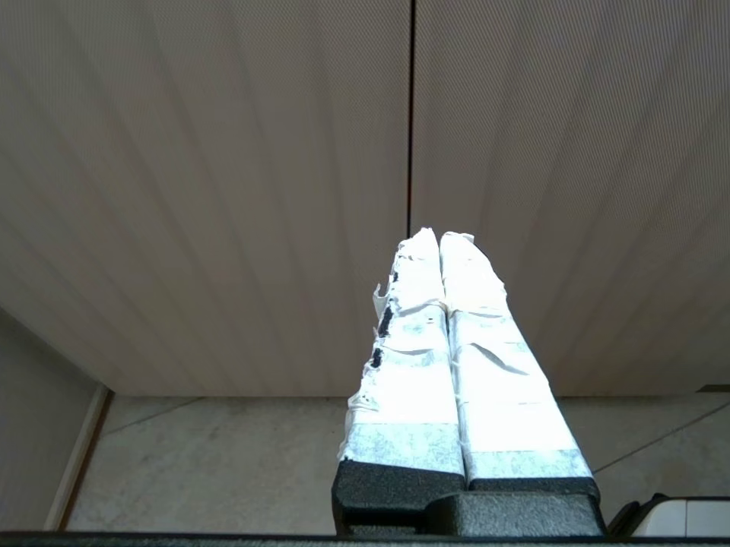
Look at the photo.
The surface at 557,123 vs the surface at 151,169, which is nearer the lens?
the surface at 557,123
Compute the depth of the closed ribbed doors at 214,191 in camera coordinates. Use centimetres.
about 36.7cm
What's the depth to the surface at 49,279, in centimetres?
about 48.4cm
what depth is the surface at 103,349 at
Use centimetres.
about 60.3cm
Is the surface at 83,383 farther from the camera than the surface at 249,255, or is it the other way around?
the surface at 83,383
